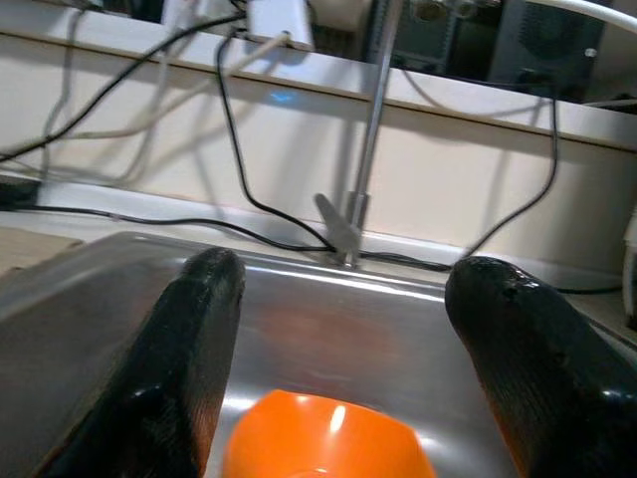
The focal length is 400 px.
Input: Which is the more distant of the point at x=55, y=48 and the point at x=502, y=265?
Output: point at x=55, y=48
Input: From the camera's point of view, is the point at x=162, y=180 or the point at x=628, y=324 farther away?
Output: point at x=162, y=180
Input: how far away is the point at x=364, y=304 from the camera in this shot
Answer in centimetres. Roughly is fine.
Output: 44
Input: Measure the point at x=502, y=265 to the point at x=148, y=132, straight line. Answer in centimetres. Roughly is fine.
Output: 51
